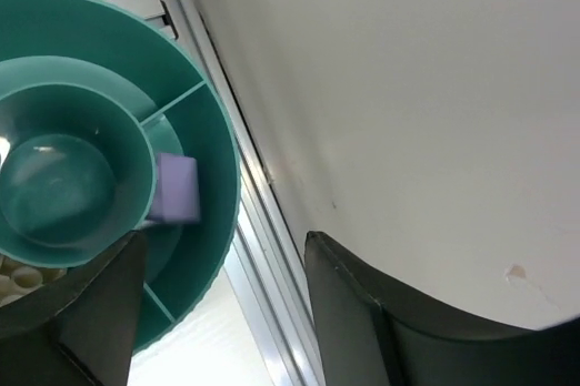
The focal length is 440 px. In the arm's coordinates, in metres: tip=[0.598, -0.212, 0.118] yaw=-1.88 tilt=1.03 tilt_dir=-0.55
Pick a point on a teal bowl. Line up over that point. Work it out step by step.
Teal bowl: at (69, 27)
Where the gripper would land: (167, 236)
Gap right in the picture ~ -0.052 m
Gap up in the picture ~ 0.090 m
Picture right, in the arm's axes = (cos(yaw), sin(yaw)) = (cos(-1.88), sin(-1.88)) = (-0.304, -0.953)
Picture up, in the arm's axes = (-sin(yaw), cos(yaw)) = (0.953, -0.304)
Move = gap right * picture right + gap up * picture up = -0.052 * (-0.304, -0.953) + 0.090 * (0.953, -0.304) = (0.102, 0.022) m
Target = tip + move = (0.598, -0.212) + (0.102, 0.022) = (0.700, -0.190) m
Length of the move = sqrt(0.102**2 + 0.022**2) = 0.104 m
Already lined up (within 0.02 m)? 0.104 >= 0.02, so no
